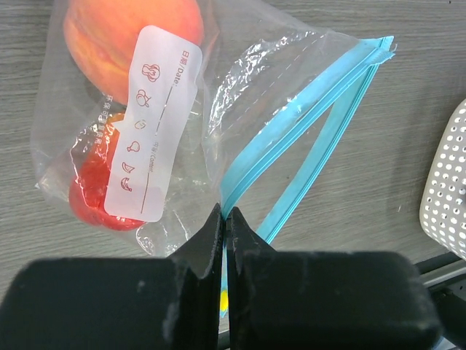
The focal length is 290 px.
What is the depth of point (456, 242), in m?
0.32
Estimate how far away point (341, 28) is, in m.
0.27
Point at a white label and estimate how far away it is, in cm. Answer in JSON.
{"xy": [165, 65], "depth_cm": 18.9}
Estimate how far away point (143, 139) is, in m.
0.20
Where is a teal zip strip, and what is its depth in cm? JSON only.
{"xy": [250, 164], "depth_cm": 13.1}
